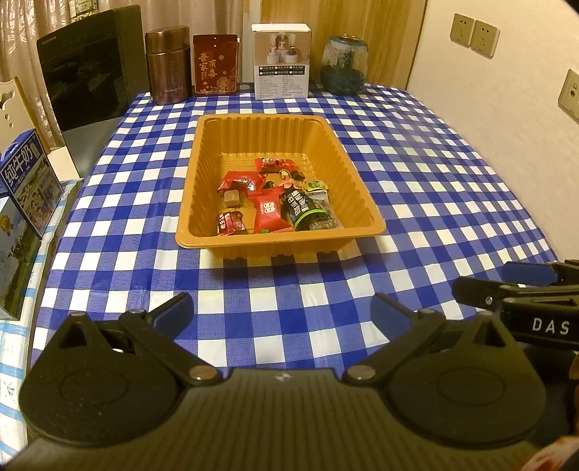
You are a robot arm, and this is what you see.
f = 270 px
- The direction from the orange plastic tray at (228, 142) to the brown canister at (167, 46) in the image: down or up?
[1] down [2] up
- 2
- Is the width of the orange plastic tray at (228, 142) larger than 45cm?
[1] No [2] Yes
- 1
